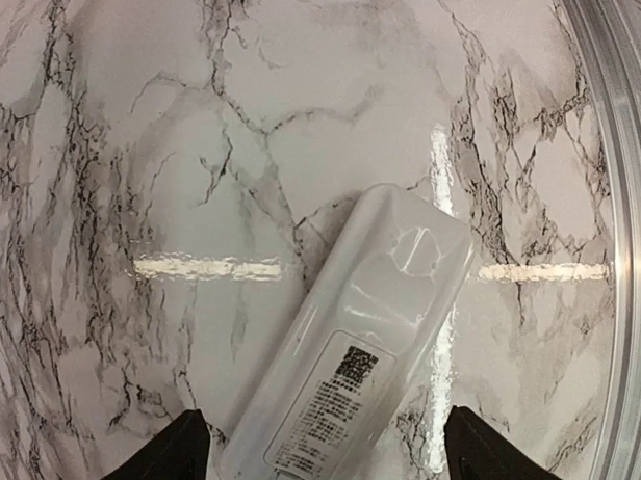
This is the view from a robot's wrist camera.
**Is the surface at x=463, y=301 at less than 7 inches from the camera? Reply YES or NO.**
YES.

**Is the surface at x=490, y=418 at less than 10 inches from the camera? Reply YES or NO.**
YES.

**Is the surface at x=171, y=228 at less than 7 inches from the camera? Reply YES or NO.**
YES.

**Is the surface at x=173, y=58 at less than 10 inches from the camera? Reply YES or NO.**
YES.

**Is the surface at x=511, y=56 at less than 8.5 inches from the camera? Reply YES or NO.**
YES.

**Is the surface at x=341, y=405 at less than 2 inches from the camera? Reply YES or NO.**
NO.

